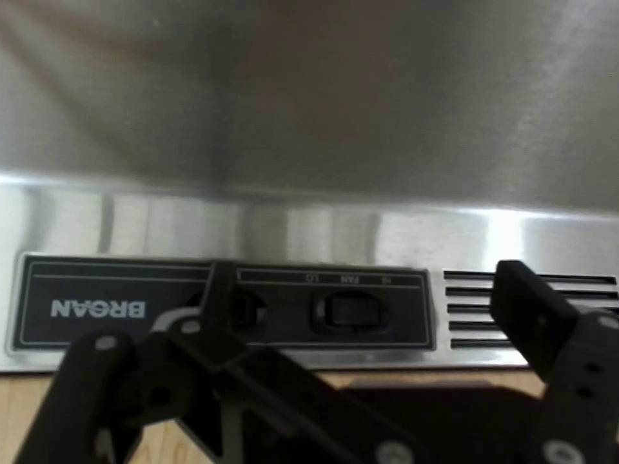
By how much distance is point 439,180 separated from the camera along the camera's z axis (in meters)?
0.183

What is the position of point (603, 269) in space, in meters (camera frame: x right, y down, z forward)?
(0.125, 0.016, 0.212)

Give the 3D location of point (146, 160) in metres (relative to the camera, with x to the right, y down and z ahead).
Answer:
(-0.055, -0.024, 0.156)

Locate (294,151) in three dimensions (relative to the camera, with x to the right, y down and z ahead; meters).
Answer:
(-0.005, -0.027, 0.161)

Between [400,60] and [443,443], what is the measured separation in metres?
0.100

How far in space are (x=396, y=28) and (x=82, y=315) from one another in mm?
129

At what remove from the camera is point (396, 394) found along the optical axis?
9.5cm

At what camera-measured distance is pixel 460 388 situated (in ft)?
0.322

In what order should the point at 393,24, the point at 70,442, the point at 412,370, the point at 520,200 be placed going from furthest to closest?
the point at 520,200, the point at 412,370, the point at 393,24, the point at 70,442

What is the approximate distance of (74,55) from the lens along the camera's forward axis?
4.76 inches

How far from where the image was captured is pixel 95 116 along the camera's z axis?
0.453ft

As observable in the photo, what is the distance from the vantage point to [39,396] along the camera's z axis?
0.471ft

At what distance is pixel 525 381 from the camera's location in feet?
0.623

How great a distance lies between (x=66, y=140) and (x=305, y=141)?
3.01 inches

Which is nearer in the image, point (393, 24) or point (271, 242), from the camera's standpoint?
point (393, 24)

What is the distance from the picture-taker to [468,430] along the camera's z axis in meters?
0.086

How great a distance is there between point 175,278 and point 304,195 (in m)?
0.057

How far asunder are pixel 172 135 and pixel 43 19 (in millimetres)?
47

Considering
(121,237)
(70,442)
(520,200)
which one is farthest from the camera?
(520,200)

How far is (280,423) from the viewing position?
8.1 cm

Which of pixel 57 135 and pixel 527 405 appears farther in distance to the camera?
pixel 57 135

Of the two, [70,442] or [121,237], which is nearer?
[70,442]
